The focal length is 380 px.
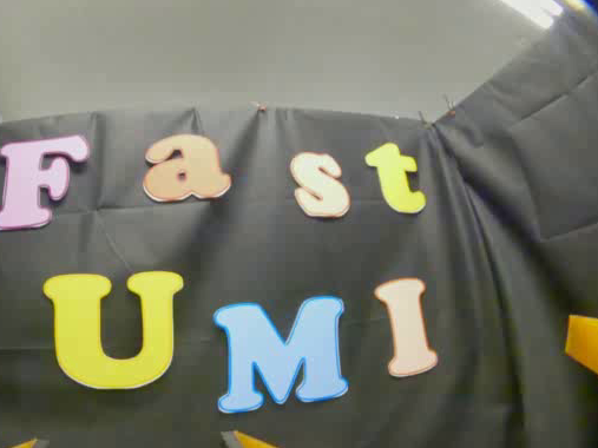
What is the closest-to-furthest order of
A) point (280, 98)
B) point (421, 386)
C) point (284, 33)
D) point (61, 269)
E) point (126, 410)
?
point (126, 410)
point (61, 269)
point (421, 386)
point (284, 33)
point (280, 98)

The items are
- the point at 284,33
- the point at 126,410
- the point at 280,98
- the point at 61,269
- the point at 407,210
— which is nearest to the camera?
the point at 126,410

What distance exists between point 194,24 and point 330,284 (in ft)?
7.137

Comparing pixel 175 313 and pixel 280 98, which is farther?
pixel 280 98

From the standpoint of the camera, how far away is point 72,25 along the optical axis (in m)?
1.936

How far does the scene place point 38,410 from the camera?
0.653m

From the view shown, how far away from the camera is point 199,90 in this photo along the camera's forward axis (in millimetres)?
2734

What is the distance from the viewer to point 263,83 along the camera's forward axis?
9.023 feet

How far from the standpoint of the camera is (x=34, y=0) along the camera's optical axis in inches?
64.15

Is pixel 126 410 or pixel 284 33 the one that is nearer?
pixel 126 410

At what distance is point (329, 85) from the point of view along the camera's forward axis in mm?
2831

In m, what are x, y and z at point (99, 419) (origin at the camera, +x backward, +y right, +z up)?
(-0.713, -0.451, -0.551)

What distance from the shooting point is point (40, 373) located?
2.295 ft

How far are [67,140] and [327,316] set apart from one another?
1.010 meters

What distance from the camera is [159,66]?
8.096ft

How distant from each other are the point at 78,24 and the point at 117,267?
7.242ft

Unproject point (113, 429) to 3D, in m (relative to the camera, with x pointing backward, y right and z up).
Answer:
(-0.717, -0.414, -0.582)

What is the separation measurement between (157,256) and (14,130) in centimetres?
76.5

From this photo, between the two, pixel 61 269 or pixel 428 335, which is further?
pixel 428 335

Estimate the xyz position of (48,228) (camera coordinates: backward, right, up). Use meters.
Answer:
(-0.884, -0.688, 0.003)

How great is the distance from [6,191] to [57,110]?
2209 millimetres

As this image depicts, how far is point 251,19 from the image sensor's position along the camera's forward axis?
2232mm

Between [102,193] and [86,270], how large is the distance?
0.278 m
